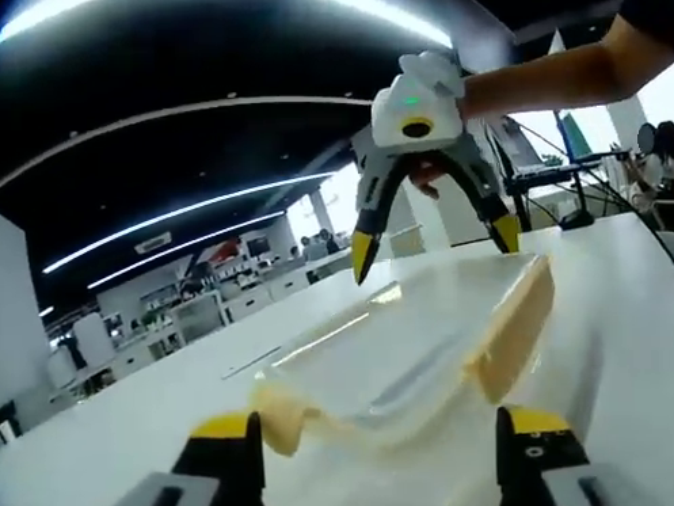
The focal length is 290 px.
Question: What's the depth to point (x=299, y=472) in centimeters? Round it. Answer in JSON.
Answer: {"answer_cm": 16}

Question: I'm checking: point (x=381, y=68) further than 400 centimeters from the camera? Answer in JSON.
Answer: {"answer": false}

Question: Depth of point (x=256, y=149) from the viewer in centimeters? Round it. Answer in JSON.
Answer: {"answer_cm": 405}

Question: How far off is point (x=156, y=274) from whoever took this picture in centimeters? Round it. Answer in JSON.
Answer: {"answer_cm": 552}

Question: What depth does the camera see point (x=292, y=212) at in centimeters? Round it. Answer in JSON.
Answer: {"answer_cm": 587}

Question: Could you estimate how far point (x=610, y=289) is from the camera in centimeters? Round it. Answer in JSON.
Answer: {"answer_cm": 19}

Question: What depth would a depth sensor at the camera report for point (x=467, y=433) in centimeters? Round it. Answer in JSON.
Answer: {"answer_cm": 14}

